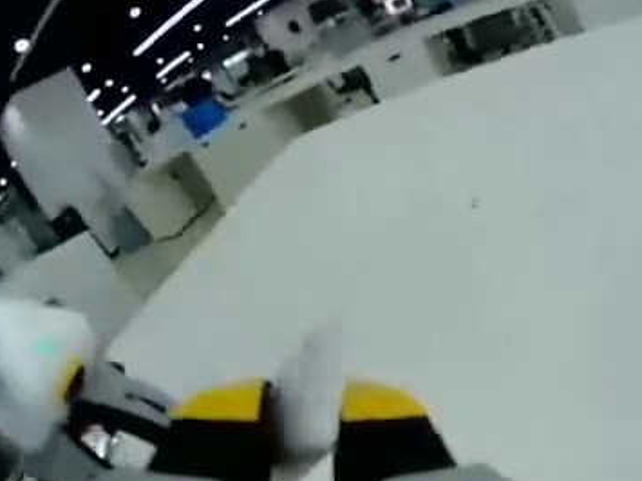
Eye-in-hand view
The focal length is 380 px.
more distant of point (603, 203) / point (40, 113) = point (40, 113)
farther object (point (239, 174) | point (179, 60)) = point (179, 60)
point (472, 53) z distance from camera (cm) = 257
